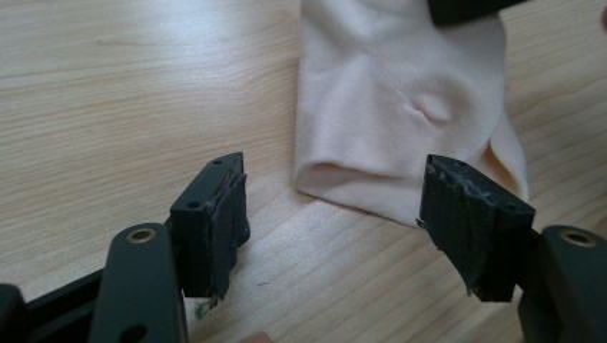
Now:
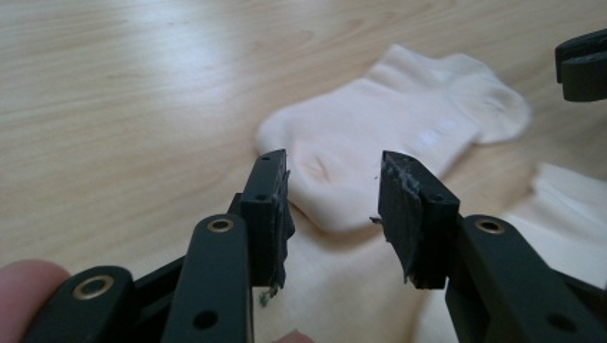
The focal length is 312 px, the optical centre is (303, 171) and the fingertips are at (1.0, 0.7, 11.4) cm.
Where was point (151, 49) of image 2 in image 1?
[152, 10]
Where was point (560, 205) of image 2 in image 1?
out of view
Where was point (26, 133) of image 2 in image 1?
out of view
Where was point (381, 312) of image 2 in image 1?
out of view
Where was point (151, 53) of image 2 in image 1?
[152, 16]
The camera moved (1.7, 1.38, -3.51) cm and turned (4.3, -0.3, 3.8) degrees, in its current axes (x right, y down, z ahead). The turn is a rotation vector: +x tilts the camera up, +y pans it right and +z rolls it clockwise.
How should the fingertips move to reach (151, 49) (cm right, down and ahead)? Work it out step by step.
In image 1: (152, 10)
Lens distortion: small
Corrected for the turn = (152, 10) rotated by (-4.3, 0.3, -3.8) degrees = (150, 49)
Disparity in x = 150 − 151 = -1 px, too small to triangulate
Depth ≈ 20.1 cm
Right of the camera ≈ -9.9 cm
Down from the camera ≈ -8.0 cm
Offset = (right, down, depth) − fingertips = (-9.9, -8.0, 20.1) − (1.0, 0.7, 11.4) = (-10.9, -8.7, 8.7) cm
Between the fingers? no
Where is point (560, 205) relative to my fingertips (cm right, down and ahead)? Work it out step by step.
In image 1: out of view, so can't triangulate
Depth ≈ 15.6 cm
Right of the camera ≈ 13.0 cm
Down from the camera ≈ 1.7 cm
Offset = (right, down, depth) − fingertips = (13.0, 1.7, 15.6) − (1.0, 0.7, 11.4) = (12.0, 1.0, 4.2) cm
Between the fingers? no
